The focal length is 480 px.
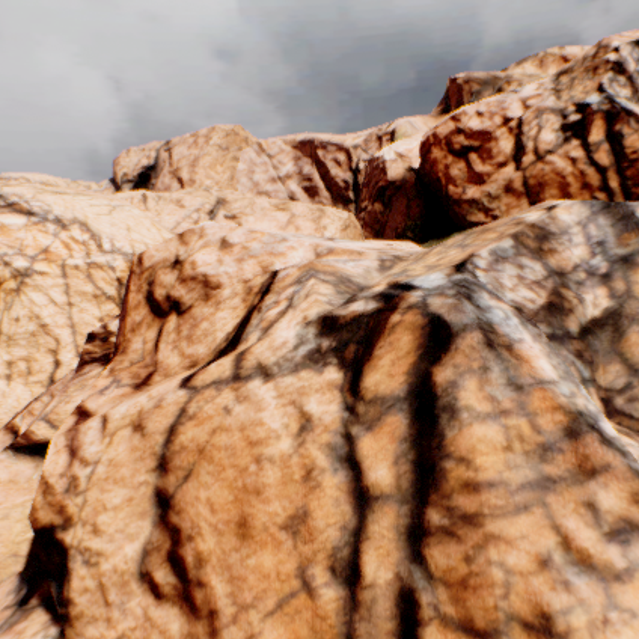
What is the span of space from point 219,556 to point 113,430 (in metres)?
2.66

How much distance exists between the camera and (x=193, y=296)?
8.82 metres

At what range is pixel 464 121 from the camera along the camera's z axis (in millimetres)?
46226

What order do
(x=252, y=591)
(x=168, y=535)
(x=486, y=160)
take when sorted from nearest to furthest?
(x=252, y=591), (x=168, y=535), (x=486, y=160)

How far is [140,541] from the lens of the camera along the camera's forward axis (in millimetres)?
5945

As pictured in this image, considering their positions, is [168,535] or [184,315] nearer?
[168,535]

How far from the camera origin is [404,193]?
53.4 meters

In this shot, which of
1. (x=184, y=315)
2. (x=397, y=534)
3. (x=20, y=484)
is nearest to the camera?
(x=397, y=534)

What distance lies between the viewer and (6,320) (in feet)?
66.0

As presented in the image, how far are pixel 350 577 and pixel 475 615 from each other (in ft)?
4.04

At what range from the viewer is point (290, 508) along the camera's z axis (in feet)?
16.7

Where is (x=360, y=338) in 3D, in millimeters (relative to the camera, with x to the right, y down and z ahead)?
(507, 243, 5673)

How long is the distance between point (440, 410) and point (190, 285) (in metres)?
5.74

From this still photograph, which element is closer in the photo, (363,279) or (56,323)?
(363,279)

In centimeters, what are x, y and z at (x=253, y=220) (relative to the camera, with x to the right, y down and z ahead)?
(-508, -773, 4074)

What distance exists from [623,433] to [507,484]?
5.82 feet

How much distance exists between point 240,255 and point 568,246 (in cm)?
542

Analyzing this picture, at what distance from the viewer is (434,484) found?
4.45 metres

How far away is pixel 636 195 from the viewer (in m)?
38.6

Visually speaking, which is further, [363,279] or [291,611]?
[363,279]

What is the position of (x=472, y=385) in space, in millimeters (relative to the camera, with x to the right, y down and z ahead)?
(1498, 647, 4532)

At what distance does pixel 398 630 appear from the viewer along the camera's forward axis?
4048mm

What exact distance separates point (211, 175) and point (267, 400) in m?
77.1
